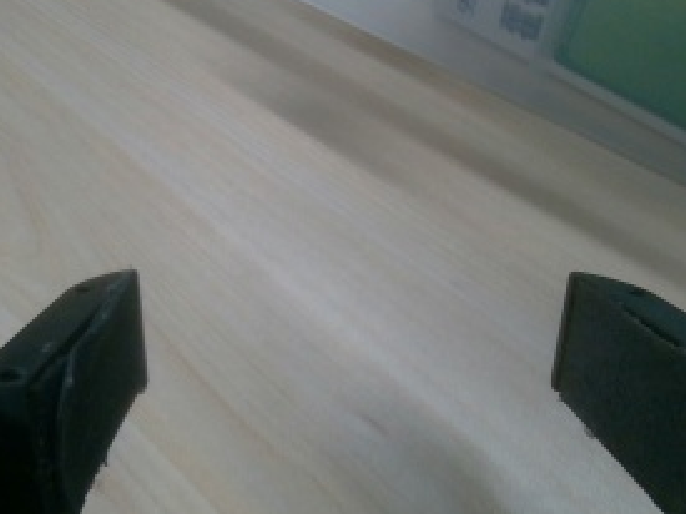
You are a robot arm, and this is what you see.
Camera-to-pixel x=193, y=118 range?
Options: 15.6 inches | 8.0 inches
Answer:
8.0 inches
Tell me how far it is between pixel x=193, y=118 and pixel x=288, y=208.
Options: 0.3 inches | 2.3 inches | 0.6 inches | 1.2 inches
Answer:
2.3 inches
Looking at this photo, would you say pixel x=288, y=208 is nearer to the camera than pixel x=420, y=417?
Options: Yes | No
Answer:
No
